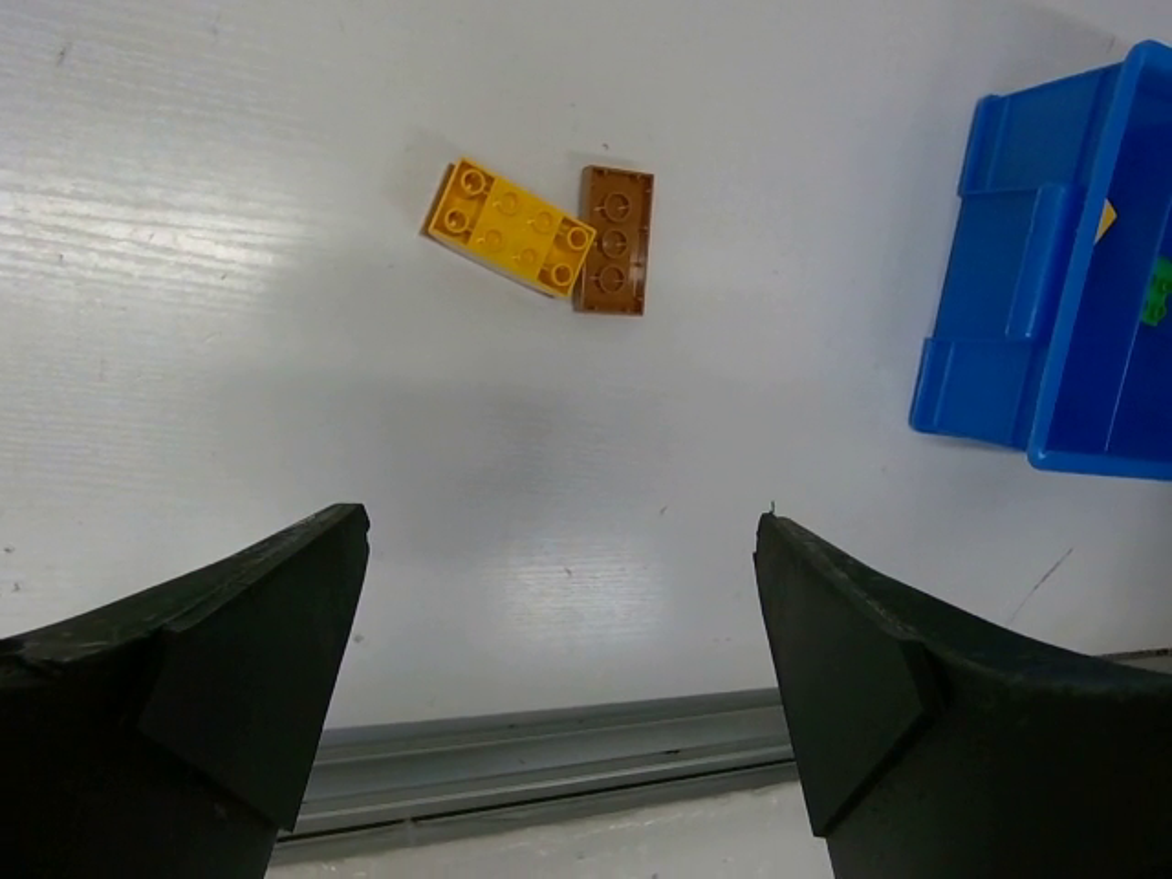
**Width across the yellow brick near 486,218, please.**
About 33 millimeters.

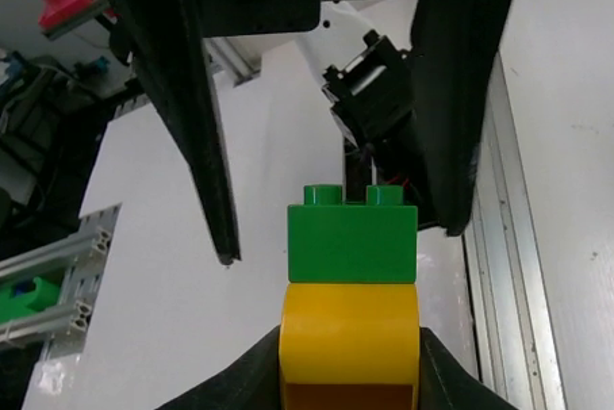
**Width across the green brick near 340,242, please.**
About 19 millimeters.

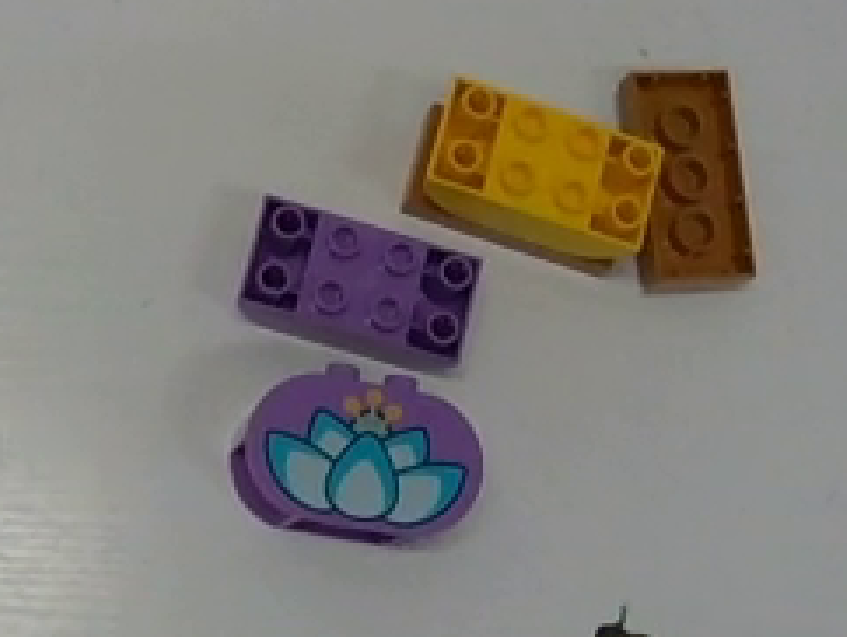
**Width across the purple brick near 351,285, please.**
About 35 millimeters.

